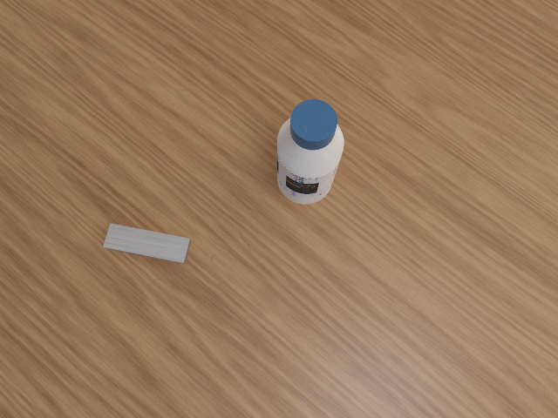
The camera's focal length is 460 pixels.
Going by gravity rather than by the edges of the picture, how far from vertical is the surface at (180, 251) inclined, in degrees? Approx. 90°
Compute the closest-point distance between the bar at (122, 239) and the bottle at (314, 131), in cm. Approx. 8.4 centimetres
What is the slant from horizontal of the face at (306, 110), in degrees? Approx. 0°
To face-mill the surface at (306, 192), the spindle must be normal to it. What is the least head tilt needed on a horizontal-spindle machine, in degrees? Approx. 0°
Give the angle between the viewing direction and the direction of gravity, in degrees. Approx. 17°
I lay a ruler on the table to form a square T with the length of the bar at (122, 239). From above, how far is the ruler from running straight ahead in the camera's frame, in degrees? Approx. 11°
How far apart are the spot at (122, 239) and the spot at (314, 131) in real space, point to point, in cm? Approx. 18.2 centimetres
